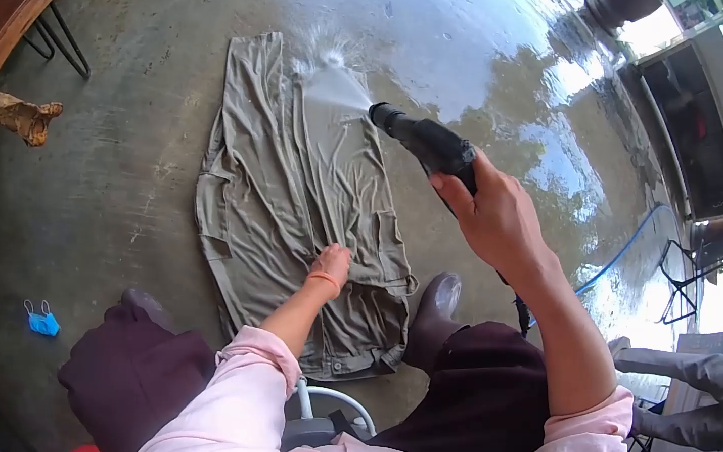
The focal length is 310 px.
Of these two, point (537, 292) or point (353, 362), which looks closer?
point (537, 292)

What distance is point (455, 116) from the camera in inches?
31.84

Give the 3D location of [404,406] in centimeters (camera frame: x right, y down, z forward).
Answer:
(11.5, 46.3, 69.7)

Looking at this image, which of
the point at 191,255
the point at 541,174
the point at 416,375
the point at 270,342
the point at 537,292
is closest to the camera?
the point at 537,292

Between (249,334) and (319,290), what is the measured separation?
0.590 feet

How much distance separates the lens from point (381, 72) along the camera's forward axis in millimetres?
751

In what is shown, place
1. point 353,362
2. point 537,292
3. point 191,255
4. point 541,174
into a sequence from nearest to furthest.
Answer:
1. point 537,292
2. point 191,255
3. point 353,362
4. point 541,174

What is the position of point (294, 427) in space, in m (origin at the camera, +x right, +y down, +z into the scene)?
(-0.110, 0.355, 0.453)

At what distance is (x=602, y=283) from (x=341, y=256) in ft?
3.526

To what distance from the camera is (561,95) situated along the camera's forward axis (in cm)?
100.4

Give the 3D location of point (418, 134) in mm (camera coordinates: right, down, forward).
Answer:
(51, -80, 264)

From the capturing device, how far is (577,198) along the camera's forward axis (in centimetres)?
92.8

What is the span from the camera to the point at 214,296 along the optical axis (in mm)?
602

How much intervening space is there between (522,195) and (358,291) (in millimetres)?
491

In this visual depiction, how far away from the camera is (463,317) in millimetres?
766

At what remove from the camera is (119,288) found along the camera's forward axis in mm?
556

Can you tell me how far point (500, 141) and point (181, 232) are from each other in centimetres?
87.8

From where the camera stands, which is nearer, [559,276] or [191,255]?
[559,276]

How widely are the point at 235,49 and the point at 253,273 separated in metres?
0.560

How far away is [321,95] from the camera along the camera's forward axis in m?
0.704

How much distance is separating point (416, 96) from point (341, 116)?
223 millimetres

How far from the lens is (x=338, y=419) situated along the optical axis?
471 millimetres

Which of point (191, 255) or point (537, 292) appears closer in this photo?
point (537, 292)
